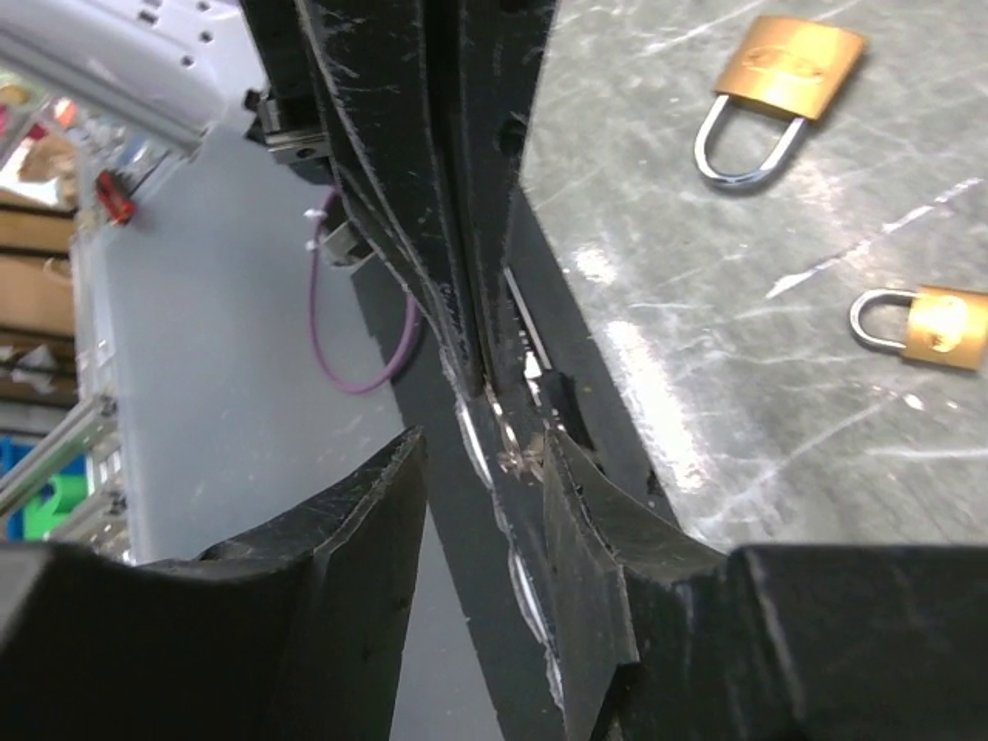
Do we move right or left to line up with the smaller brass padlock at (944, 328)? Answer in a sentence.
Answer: With respect to the fingers, the smaller brass padlock at (944, 328) is located on the right.
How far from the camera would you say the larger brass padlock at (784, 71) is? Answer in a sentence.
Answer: From the viewpoint of this photo, the larger brass padlock at (784, 71) is 0.345 metres away.
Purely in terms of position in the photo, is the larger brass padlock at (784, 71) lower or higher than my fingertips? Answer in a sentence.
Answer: The larger brass padlock at (784, 71) is higher in the photo.
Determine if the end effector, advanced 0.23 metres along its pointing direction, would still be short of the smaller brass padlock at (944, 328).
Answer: no
